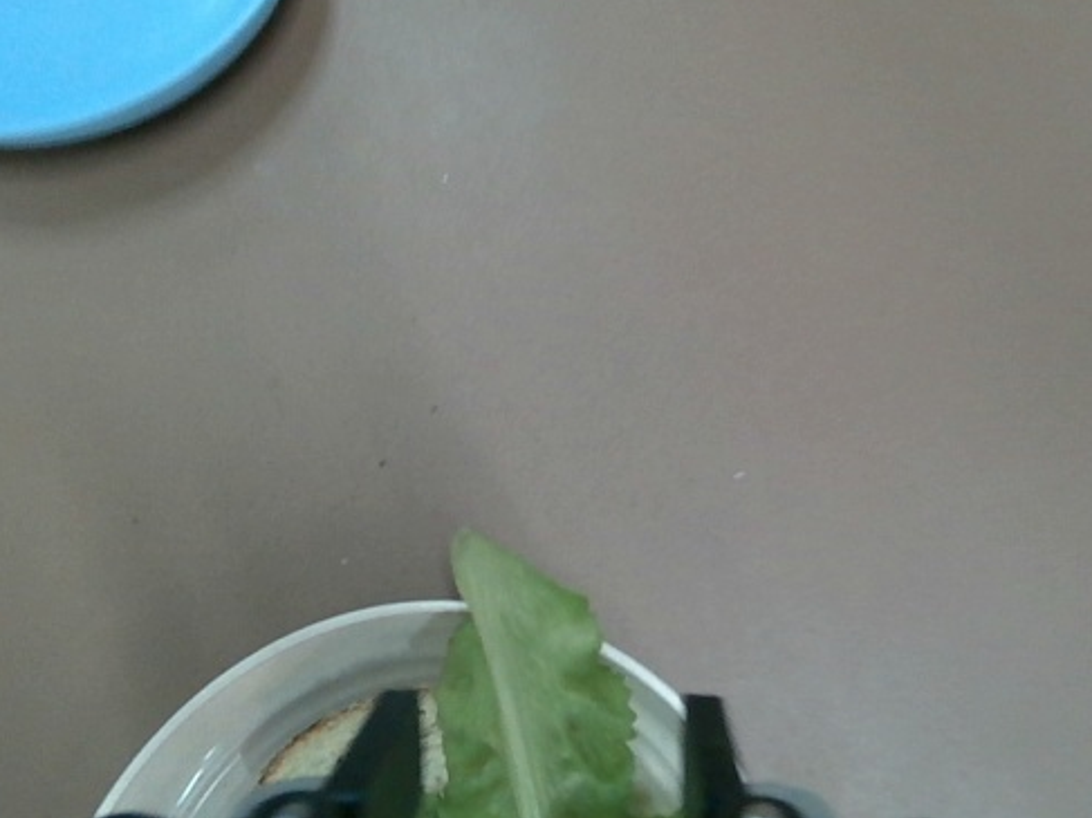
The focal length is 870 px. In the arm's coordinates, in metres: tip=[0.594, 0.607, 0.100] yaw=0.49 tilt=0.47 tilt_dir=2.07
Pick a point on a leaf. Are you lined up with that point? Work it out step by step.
Leaf: pixel (530, 718)
Going straight down, the gripper lands at: (573, 743)
Error right in the image ≈ -0.011 m
Error up in the image ≈ 0.007 m
Image right, in the arm's axes = (cos(yaw), sin(yaw)) = (cos(0.49), sin(0.49)) = (0.882, 0.471)
Image up, in the arm's axes = (-sin(yaw), cos(yaw)) = (-0.471, 0.882)
Move = error right · image right + error up · image up = -0.011 · (0.882, 0.471) + 0.007 · (-0.471, 0.882) = (-0.013, 0.001) m
New position = tip + move = (0.594, 0.607) + (-0.013, 0.001) = (0.581, 0.608) m
Distance to move = √((-0.013)² + 0.001²) = 0.013 m
Lined up (within 0.02 m)? 0.013 < 0.02, so yes
